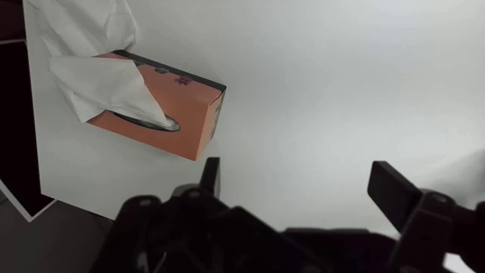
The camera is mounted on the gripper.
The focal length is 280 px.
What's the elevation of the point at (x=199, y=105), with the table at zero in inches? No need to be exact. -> 5 inches
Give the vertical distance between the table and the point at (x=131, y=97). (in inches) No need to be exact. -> 6 inches
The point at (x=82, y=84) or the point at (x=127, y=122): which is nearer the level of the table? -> The point at (x=127, y=122)
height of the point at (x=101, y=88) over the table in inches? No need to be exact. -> 7 inches
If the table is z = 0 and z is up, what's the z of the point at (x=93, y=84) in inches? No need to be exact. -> 7 inches
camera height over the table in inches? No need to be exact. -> 21 inches
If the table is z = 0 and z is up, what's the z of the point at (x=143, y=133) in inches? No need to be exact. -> 5 inches
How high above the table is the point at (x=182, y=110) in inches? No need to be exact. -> 5 inches
